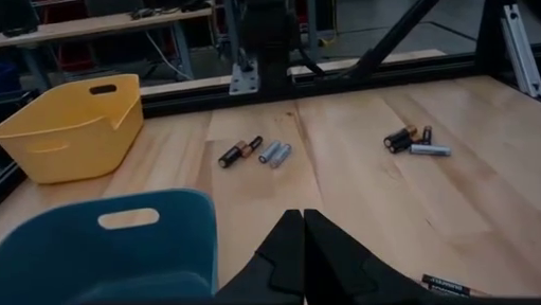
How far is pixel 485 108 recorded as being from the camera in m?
0.481

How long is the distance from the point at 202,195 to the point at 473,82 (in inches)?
20.70

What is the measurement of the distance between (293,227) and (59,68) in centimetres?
379.8

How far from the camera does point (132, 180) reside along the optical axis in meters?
0.427

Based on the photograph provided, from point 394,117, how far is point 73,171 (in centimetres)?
43.3

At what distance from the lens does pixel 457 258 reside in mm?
265

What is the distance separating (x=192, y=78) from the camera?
2973mm

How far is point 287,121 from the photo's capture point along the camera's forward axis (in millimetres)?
521

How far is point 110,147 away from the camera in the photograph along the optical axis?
426 millimetres

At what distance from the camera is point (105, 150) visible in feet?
1.380

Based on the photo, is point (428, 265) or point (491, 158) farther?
point (491, 158)

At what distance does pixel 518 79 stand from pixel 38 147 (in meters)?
0.666

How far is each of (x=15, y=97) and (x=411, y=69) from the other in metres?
2.279

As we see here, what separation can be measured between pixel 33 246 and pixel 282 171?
0.252 m

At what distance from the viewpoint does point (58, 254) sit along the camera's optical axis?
25.2 cm

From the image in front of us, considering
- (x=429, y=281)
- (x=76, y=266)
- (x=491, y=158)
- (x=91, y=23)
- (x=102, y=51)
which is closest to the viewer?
(x=429, y=281)

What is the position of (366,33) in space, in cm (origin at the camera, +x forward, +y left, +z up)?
(391.5, -108.5, 133.8)

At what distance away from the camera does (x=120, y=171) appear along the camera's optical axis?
452mm

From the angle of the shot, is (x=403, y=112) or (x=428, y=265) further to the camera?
(x=403, y=112)

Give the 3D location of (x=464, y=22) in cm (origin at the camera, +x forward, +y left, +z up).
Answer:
(364.6, -203.6, 136.1)

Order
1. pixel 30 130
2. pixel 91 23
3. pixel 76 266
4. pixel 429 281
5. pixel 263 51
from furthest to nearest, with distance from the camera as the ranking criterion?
pixel 91 23, pixel 263 51, pixel 30 130, pixel 76 266, pixel 429 281

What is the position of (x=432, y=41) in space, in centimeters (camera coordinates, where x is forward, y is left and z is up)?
(340.3, -158.9, 108.3)

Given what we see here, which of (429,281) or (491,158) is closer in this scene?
(429,281)
